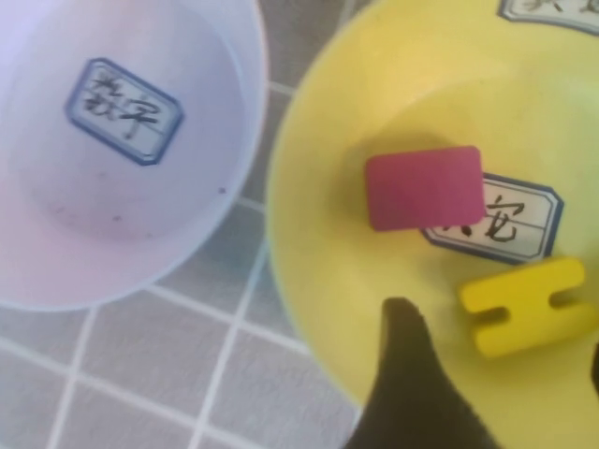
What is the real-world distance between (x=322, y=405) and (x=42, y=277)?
0.096 m

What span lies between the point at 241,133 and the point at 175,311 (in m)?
0.064

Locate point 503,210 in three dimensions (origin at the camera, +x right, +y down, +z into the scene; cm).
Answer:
(6.4, -0.6, 17.3)

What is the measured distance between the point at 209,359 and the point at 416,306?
0.234 ft

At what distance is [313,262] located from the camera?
0.514 feet

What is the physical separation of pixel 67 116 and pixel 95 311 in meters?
0.069

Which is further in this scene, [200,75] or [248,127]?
[200,75]

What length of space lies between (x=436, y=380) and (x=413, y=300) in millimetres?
99

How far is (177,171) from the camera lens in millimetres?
190

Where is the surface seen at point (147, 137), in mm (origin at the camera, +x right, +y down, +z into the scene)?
(-49, -32, 192)

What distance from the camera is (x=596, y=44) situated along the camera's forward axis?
150 mm

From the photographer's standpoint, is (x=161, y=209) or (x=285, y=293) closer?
(x=285, y=293)

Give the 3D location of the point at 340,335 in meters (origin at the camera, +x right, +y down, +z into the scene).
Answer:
(0.013, 0.029, 0.155)

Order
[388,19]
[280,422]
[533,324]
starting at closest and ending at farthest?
[388,19] → [533,324] → [280,422]

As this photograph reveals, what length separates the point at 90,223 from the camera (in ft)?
0.639

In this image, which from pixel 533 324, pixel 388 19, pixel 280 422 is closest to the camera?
pixel 388 19

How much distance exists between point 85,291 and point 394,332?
9.8 cm

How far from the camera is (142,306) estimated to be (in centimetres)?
19.5

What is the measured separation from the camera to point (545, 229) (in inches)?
6.75

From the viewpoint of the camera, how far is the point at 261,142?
18.6cm

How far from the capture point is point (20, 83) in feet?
0.659

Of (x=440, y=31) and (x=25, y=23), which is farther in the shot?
(x=25, y=23)

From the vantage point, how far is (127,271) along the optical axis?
0.552 feet
